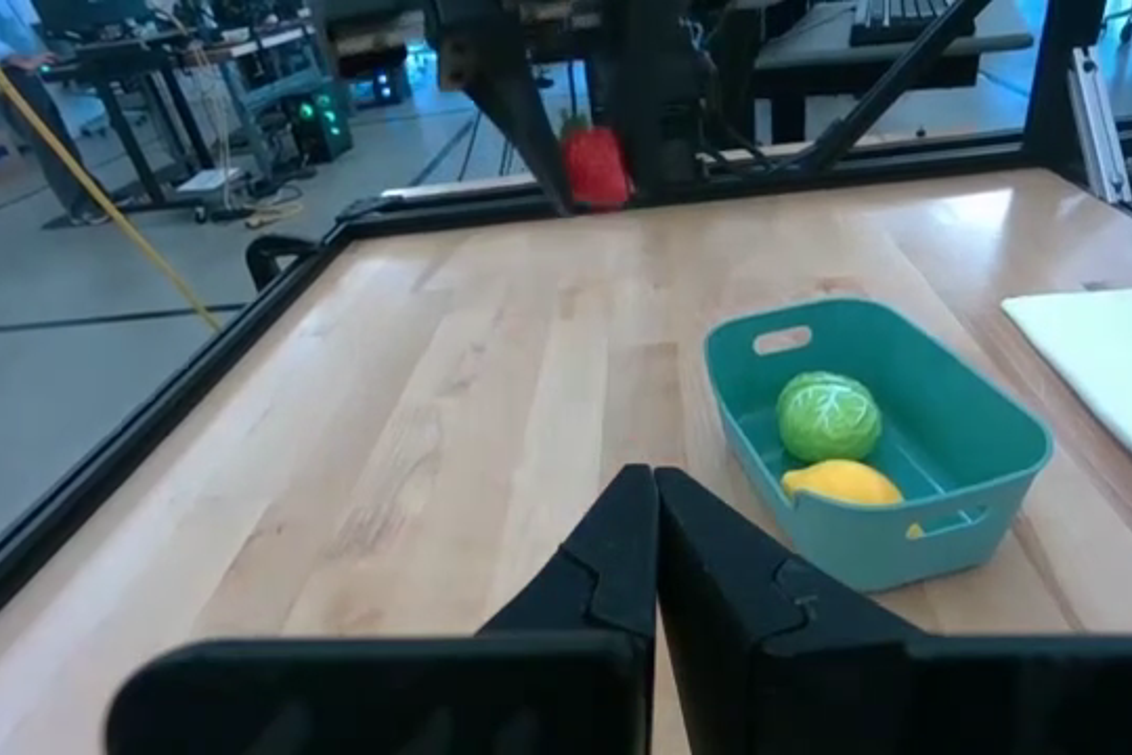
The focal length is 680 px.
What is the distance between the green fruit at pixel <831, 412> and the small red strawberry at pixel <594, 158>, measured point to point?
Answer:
It comes to 16.0cm.
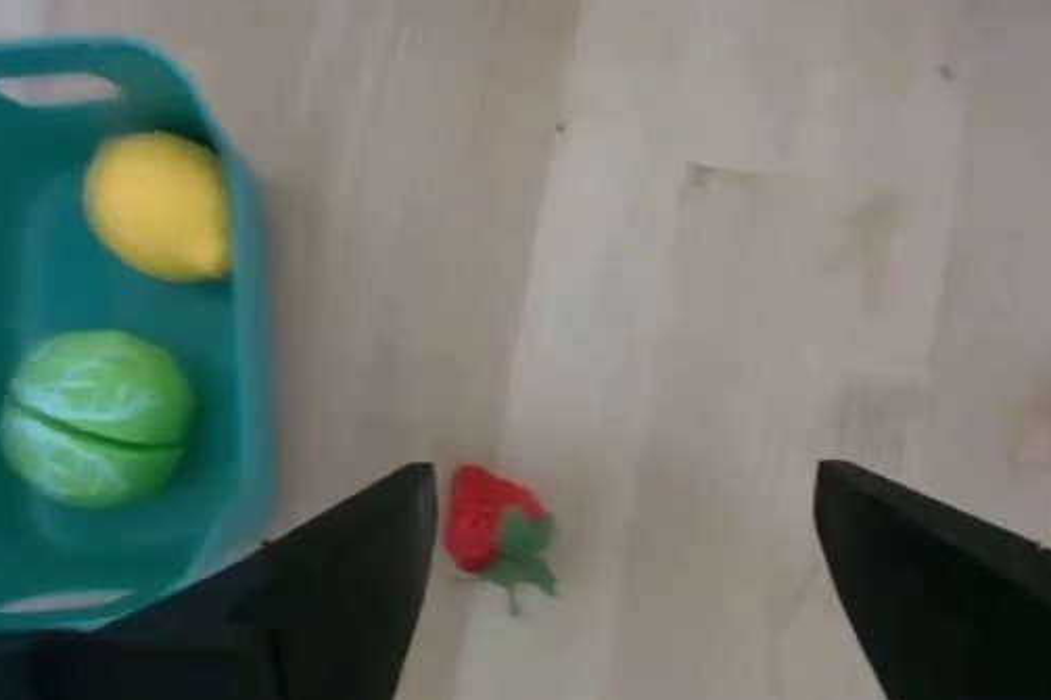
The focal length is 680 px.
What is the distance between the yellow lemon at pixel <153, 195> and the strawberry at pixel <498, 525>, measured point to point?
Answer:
It comes to 13.9cm.
